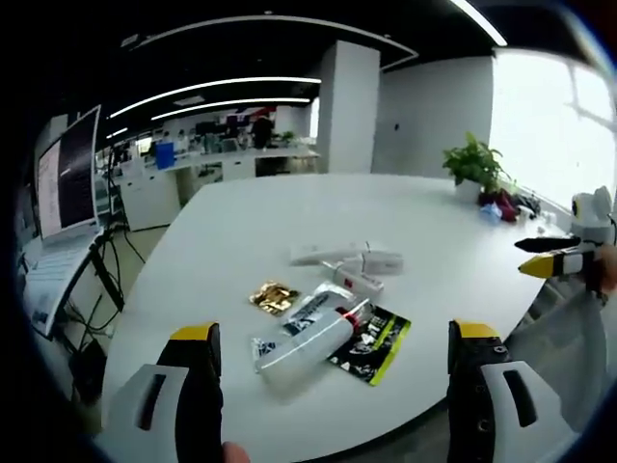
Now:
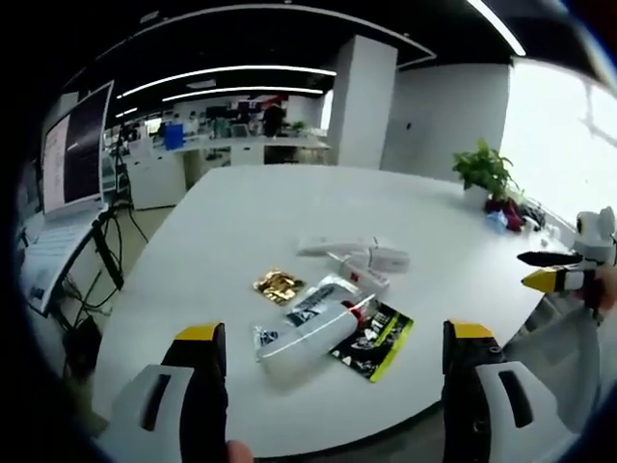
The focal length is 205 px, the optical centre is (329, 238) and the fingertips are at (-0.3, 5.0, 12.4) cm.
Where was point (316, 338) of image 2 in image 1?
[312, 346]
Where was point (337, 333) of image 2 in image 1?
[334, 339]
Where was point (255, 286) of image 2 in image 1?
[251, 300]
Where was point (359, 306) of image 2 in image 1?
[354, 311]
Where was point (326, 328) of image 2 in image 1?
[321, 336]
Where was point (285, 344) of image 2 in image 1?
[282, 354]
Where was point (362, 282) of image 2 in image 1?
[356, 287]
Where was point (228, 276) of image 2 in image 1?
[224, 291]
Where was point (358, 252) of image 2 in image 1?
[350, 258]
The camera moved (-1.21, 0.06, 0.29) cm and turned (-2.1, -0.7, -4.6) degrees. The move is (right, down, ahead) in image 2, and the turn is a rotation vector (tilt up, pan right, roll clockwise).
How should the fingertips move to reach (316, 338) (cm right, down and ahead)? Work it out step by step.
Match in image 1: (312, 346)
Lens distortion: too large to triangulate
Depth by eye ~ 20.5 cm
Right of the camera ~ -1.4 cm
Down from the camera ~ 11.0 cm
From the fingertips = (right, down, depth) - fingertips = (-1.4, 11.0, 20.5) - (-0.3, 5.0, 12.4) = (-1.1, 6.0, 8.1) cm
Is that point where the fingertips would close? no
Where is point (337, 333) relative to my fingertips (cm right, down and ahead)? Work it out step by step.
Match in image 1: (334, 339)
Lens distortion: small
Corrected for the turn = (334, 339) rotated by (2.1, 0.7, 4.6) degrees = (329, 330)
Disparity in x = 329 - 337 = -8 px, too small to triangulate
Depth by eye ~ 21.8 cm
Right of the camera ~ 1.0 cm
Down from the camera ~ 11.0 cm
From the fingertips = (right, down, depth) - fingertips = (1.0, 11.0, 21.8) - (-0.3, 5.0, 12.4) = (1.3, 6.0, 9.4) cm
Is that point where the fingertips would close? no
